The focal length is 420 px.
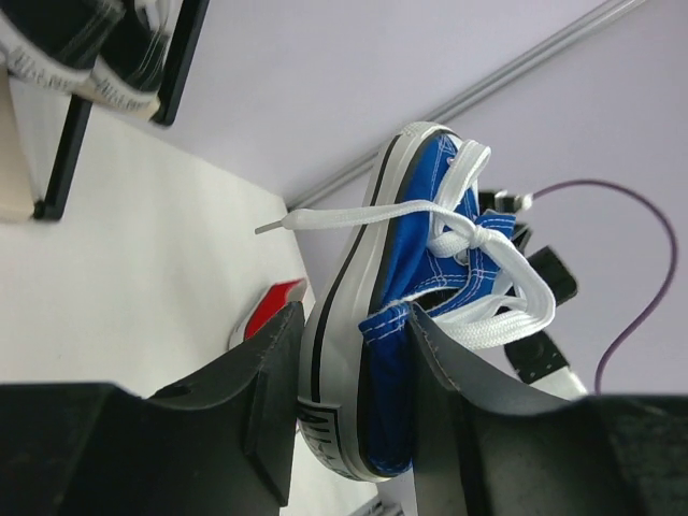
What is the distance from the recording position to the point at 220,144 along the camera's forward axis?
2.721ft

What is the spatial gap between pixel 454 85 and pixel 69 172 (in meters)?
0.747

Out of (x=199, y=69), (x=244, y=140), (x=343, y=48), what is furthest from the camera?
(x=244, y=140)

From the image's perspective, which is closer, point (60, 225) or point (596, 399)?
point (596, 399)

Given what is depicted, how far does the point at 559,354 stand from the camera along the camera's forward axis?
0.489 meters

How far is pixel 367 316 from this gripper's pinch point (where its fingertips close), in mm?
16

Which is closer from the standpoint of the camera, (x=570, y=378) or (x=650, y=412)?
(x=650, y=412)

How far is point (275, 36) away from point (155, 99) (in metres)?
0.341

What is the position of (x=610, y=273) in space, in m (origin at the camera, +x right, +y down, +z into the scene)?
(0.480, 0.027, 0.767)

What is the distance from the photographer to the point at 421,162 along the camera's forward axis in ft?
0.570

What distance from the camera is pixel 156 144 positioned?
74.4 cm

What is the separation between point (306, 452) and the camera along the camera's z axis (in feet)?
2.312

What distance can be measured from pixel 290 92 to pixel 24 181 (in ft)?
1.493

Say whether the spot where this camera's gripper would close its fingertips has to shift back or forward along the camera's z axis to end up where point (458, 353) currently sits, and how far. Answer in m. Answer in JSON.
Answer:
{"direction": "back", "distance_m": 0.053}

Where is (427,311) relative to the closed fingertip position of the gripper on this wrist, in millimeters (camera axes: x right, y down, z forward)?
(27, 0, 4)

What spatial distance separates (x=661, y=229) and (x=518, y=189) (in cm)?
26.0

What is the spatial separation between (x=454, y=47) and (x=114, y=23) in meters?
0.693

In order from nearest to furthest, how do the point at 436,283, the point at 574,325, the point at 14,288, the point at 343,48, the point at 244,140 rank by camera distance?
the point at 436,283, the point at 14,288, the point at 343,48, the point at 574,325, the point at 244,140

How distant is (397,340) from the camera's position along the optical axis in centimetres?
12.8

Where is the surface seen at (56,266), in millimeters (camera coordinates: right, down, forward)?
(-341, 9, 484)

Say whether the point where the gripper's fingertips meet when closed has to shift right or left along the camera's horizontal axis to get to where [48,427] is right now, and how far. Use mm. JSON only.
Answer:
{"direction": "left", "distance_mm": 24}

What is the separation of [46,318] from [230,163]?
1.708ft

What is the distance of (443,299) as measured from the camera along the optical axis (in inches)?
6.31

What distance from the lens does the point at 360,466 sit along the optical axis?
0.421ft

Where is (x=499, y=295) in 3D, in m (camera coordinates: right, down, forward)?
(0.062, 0.015, 0.173)

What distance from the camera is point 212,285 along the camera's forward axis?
2.289ft
